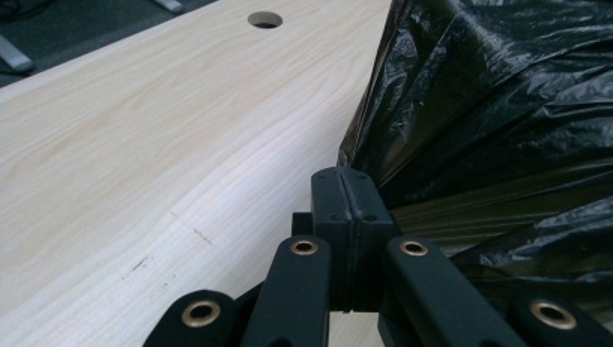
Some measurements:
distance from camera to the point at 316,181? 11.8 cm
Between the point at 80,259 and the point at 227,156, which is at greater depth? The point at 227,156
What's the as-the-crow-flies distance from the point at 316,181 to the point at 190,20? 42.2 cm
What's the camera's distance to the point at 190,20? 44.4 cm
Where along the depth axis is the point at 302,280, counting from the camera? 6.3 cm
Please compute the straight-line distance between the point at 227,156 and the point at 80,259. 13.8 cm
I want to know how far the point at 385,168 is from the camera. 15.9 cm
